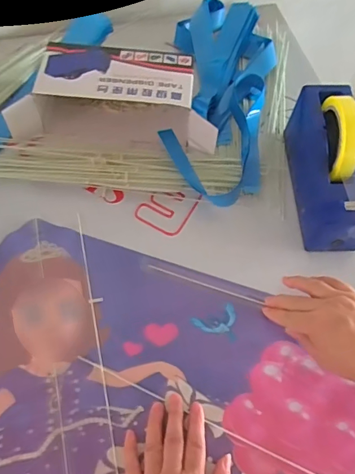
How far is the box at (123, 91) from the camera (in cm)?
60.4
